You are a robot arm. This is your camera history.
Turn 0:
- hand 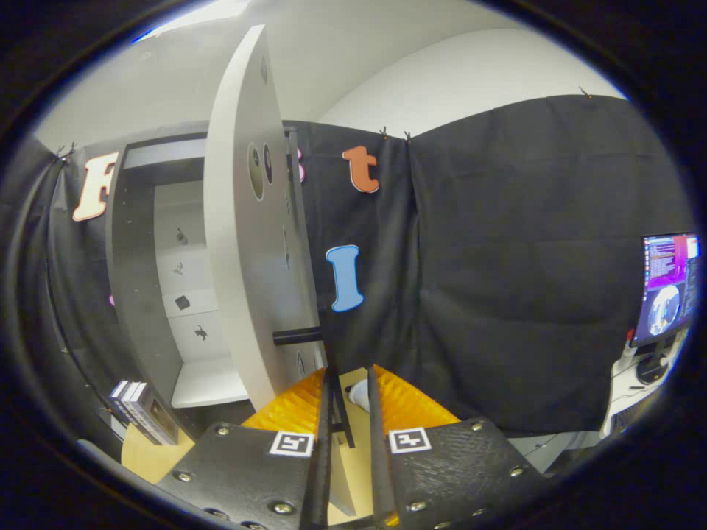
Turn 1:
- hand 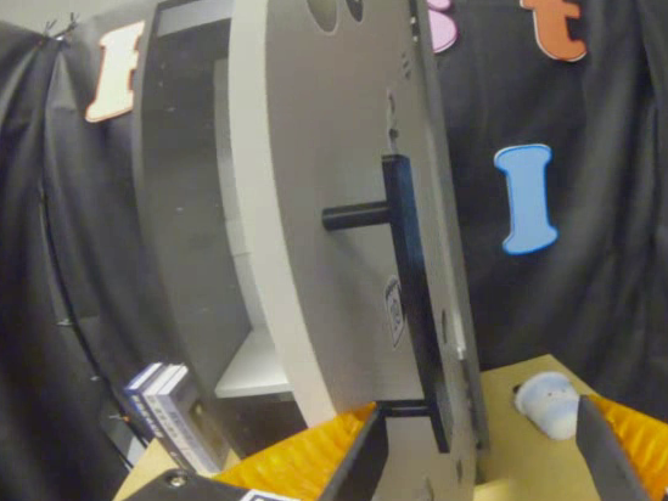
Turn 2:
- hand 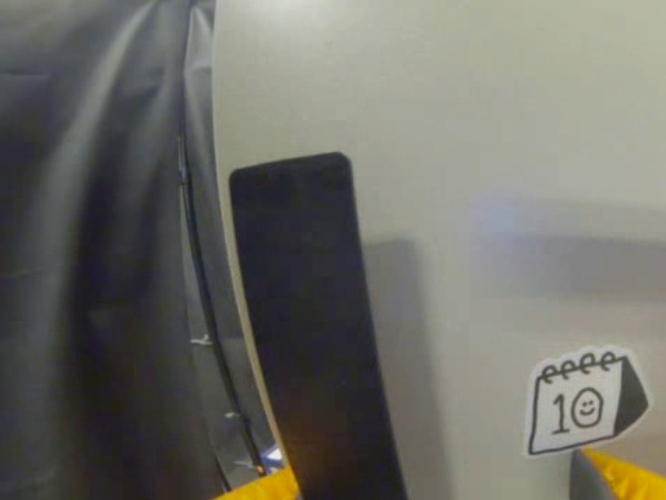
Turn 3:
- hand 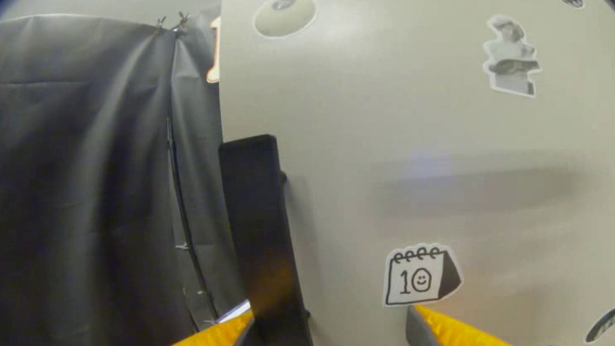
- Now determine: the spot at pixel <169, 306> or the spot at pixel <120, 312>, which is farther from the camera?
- the spot at pixel <169, 306>
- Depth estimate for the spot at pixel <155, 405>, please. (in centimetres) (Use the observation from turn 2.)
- 76.3 centimeters
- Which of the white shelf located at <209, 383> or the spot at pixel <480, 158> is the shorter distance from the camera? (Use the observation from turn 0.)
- the white shelf located at <209, 383>
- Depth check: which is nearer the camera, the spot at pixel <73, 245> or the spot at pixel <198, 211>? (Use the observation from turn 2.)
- the spot at pixel <73, 245>
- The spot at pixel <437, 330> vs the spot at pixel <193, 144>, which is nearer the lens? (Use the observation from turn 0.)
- the spot at pixel <193, 144>
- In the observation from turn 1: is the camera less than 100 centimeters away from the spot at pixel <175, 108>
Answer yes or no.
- yes
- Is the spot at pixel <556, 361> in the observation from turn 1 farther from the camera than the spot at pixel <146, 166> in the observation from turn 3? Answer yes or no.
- yes
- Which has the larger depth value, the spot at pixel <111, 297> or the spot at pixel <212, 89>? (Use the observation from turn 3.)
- the spot at pixel <212, 89>
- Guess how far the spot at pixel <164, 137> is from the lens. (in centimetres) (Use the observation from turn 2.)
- 83.1 centimeters
